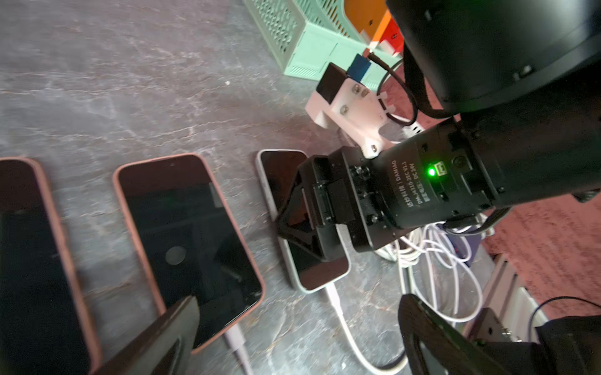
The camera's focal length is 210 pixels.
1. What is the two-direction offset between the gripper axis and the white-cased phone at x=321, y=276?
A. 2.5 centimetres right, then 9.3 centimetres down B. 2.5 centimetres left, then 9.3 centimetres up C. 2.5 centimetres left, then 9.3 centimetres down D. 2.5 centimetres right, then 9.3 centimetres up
A.
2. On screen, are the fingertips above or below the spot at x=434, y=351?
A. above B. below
A.
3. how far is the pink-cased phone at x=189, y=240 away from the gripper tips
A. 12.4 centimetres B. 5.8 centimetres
A.
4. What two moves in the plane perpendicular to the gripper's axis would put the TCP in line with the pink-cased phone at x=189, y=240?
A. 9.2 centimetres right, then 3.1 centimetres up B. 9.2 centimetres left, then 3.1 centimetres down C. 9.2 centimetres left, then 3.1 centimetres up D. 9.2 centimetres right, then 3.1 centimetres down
B.
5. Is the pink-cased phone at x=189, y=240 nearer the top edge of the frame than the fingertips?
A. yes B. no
A.
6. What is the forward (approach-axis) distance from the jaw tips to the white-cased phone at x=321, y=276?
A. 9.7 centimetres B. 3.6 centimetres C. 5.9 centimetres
A.
